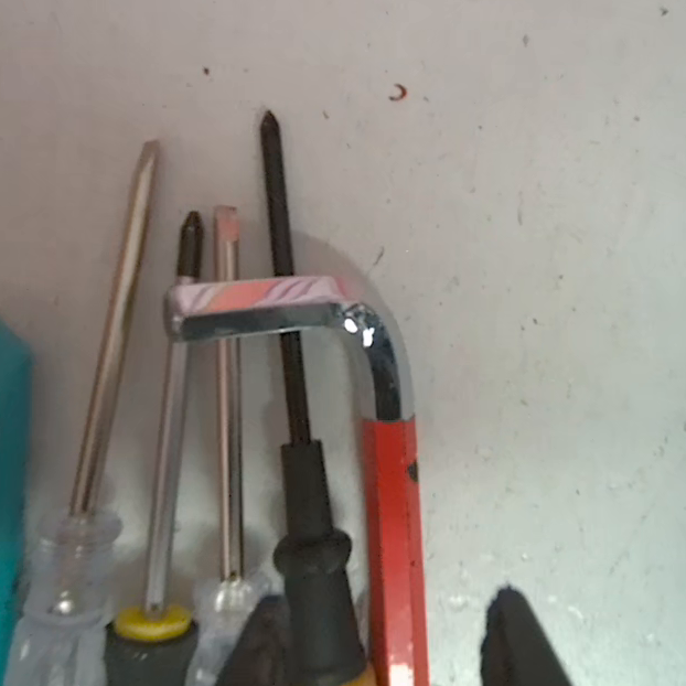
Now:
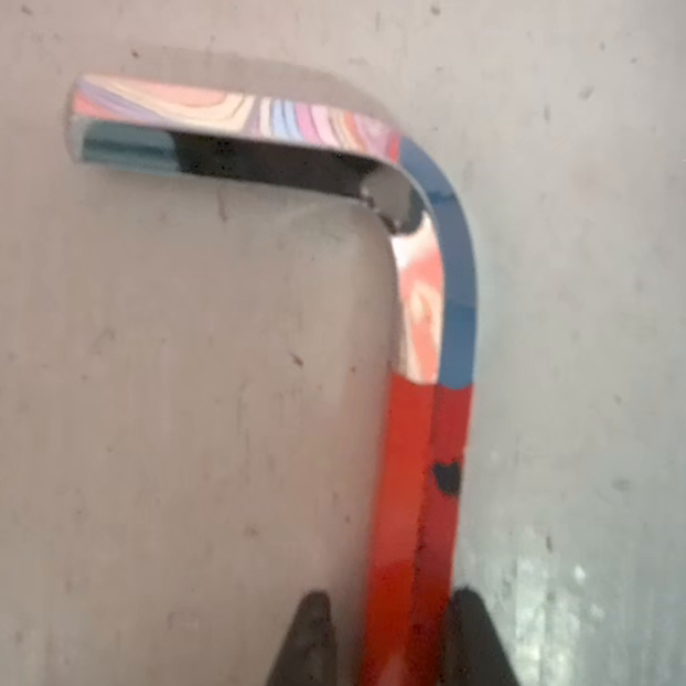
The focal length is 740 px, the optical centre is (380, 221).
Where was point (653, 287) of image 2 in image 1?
out of view
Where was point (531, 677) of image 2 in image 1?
[674, 507]
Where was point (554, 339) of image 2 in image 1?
out of view
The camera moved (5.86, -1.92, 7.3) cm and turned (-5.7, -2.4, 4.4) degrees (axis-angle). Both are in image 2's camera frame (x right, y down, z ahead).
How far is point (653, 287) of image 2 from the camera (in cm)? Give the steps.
Match in image 1: out of view, so can't triangulate
Estimated depth ≈ 10.2 cm
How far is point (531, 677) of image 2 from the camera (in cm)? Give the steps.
Match in image 1: (674, 507)
Lens distortion: small, but non-square pixels can throw off triangulation
Estimated depth ≈ 10.1 cm
